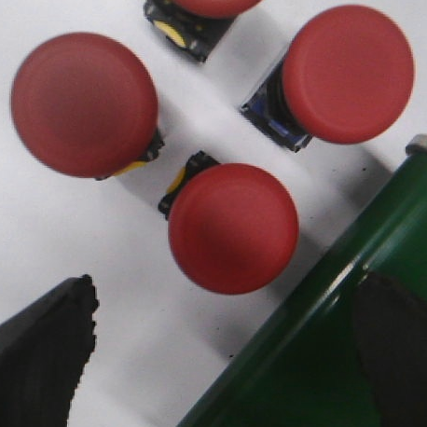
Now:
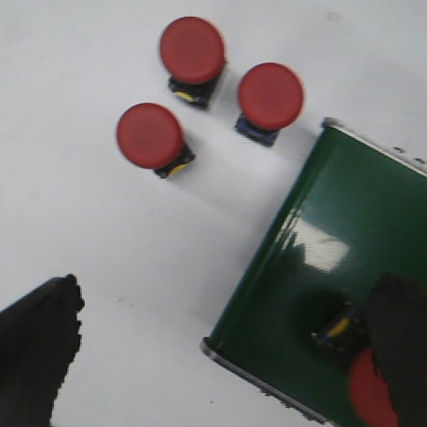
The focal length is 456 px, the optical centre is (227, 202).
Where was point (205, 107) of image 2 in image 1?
[201, 61]
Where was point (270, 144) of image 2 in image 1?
[296, 149]
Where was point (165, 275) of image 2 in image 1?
hidden
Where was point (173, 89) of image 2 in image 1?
[152, 16]
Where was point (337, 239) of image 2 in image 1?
hidden
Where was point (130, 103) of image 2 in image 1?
[65, 22]
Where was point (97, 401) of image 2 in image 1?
out of view
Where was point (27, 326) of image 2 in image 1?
on the gripper
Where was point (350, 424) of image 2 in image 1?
out of view
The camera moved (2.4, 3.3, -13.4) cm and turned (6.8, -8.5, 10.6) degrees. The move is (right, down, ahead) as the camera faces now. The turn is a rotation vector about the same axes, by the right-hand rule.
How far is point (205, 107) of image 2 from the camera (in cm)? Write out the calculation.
Match in image 1: (201, 61)
Lens distortion: small
Without the rotation = (201, 61) rotated by (-6.8, 8.5, -10.6) degrees = (248, 119)
Shift in x = 248 - 205 = 43 px
Pixels from centre = 248 - 227 = 21 px
Depth = (focal length * move right - pixels from centre * move ahead) / shift = (456 * 2.4 - 21 * (-13.4)) / 43 = (1094.4 - (-281.4)) / 43 = 1375.8 / 43 = 32.0 cm
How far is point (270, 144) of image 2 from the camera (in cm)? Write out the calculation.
Match in image 1: (296, 149)
Lens distortion: small
Without the rotation = (296, 149) rotated by (-6.8, 8.5, -10.6) degrees = (360, 184)
Shift in x = 360 - 270 = 90 px
Pixels from centre = 360 - 227 = 133 px
Depth = (focal length * move right - pixels from centre * move ahead) / shift = (456 * 2.4 - 133 * (-13.4)) / 90 = (1094.4 - (-1782.2)) / 90 = 2876.6 / 90 = 32.0 cm
